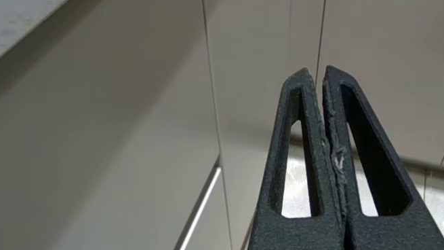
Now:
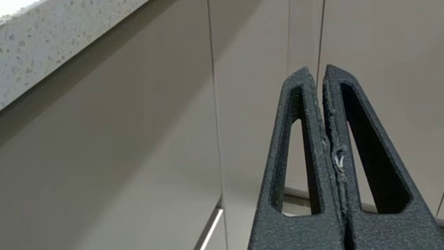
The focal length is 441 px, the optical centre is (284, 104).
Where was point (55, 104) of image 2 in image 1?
[0, 99]
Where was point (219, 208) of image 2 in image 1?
[217, 166]
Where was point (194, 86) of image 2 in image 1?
[183, 45]
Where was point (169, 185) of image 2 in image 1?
[158, 157]
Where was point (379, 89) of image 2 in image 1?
[390, 32]
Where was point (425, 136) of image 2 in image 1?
[436, 83]
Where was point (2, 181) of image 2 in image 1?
out of view
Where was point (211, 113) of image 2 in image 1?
[204, 71]
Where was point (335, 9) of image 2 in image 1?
out of view
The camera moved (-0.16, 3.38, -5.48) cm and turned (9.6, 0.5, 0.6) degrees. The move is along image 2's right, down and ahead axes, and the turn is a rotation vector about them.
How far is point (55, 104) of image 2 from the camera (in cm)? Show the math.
In image 1: (0, 99)
Lens distortion: small
Without the rotation = (0, 99) rotated by (-9.6, -0.5, -0.6) degrees = (-9, 177)
Parallax in y = 177 - 104 = 73 px
Pixels from centre = 177 - 104 = 73 px
Depth = (focal length · move down - pixels from centre · move ahead) / parallax = (441 · 3.38 - 73 · (-5.48)) / 73 = (1490.58 - (-400.04)) / 73 = 1890.62 / 73 = 25.9 cm
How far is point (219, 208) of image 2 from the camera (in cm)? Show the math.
In image 1: (217, 166)
Lens distortion: small
Without the rotation = (217, 166) rotated by (-9.6, -0.5, -0.6) degrees = (211, 245)
Parallax in y = 245 - 208 = 37 px
Pixels from centre = 245 - 104 = 141 px
Depth = (focal length · move down - pixels from centre · move ahead) / parallax = (441 · 3.38 - 141 · (-5.48)) / 37 = (1490.58 - (-772.68)) / 37 = 2263.26 / 37 = 61.2 cm
